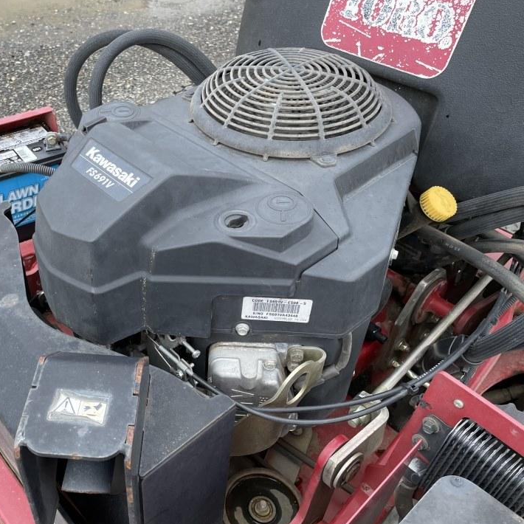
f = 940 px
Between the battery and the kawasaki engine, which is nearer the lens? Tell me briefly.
The kawasaki engine is nearer.
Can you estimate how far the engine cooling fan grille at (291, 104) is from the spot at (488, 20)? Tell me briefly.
It comes to 266 mm.
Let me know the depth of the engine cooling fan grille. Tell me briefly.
Somewhere near 1029 mm.
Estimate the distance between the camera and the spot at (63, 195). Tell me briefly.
Around 1007 mm.
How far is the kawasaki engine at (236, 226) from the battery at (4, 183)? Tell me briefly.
They're about 555 mm apart.
